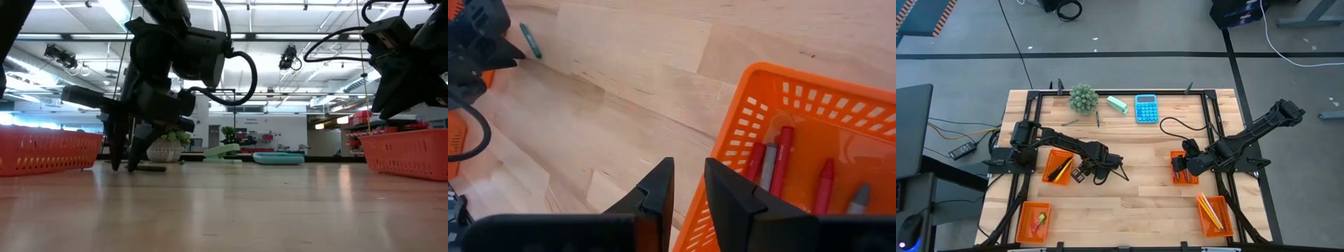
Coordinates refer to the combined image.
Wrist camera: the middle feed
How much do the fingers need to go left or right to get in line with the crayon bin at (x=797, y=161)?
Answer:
right 7.9 cm
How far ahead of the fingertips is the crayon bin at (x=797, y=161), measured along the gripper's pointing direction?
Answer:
about 4.5 cm
